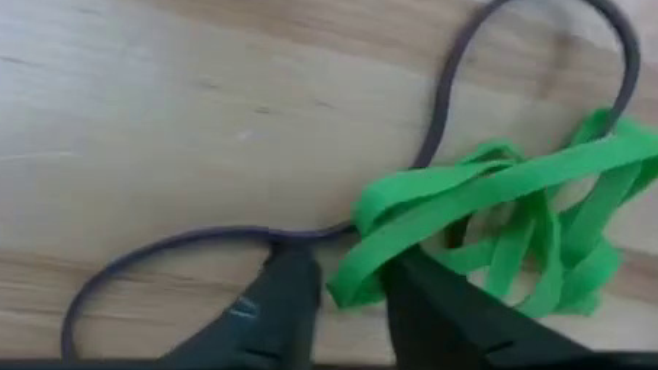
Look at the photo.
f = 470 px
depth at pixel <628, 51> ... 0.107 metres.
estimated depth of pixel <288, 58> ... 0.095 metres.
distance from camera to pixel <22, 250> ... 0.094 metres.
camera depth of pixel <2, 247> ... 0.093 metres.
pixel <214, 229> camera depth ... 0.100 metres.
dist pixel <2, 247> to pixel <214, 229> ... 0.043 metres.
